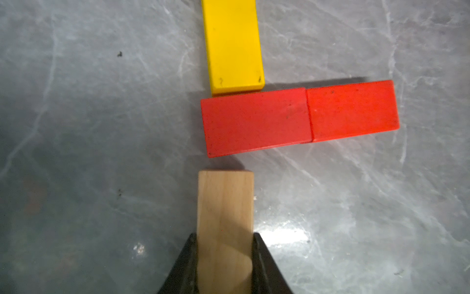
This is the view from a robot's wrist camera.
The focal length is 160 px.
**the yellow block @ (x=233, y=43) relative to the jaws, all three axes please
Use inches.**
Right by 0.1 inches; up by 3.7 inches; forward by 1.7 inches

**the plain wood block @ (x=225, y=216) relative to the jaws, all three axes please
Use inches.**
Left by 0.1 inches; up by 1.0 inches; back by 0.2 inches

